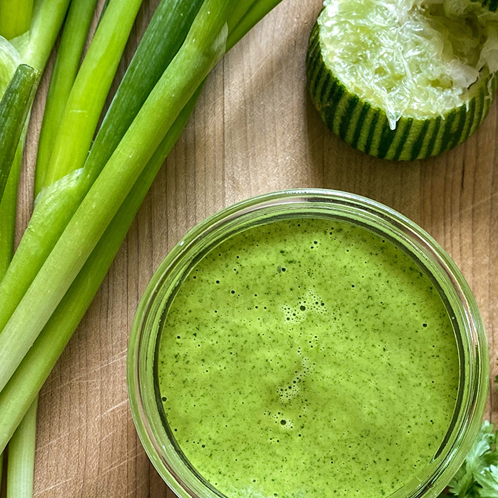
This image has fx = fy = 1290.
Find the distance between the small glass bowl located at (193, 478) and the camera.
around 30.8 cm
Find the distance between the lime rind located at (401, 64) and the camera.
around 31.8 cm
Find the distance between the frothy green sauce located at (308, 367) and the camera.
around 30.5 cm
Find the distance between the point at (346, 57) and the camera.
around 32.0 cm
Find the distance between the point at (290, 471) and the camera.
around 30.7 cm
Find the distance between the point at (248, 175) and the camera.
around 33.7 cm
